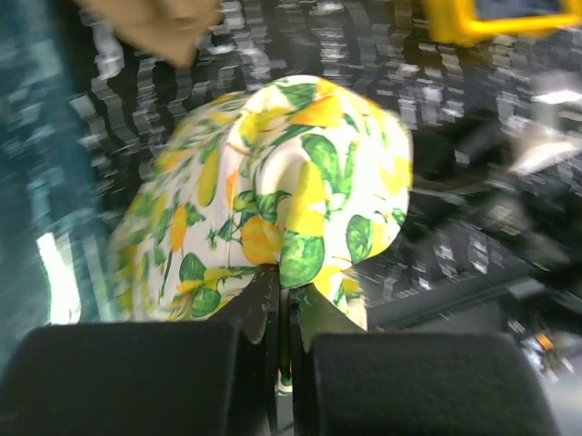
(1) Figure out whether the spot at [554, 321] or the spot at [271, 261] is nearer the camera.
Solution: spot at [271, 261]
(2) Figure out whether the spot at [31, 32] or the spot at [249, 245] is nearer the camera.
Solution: spot at [249, 245]
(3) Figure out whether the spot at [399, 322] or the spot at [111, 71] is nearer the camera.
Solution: spot at [111, 71]
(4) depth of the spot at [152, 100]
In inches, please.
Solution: 13.1
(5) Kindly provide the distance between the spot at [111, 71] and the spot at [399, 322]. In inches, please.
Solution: 16.5
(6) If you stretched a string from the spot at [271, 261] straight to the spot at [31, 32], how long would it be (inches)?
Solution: 12.8
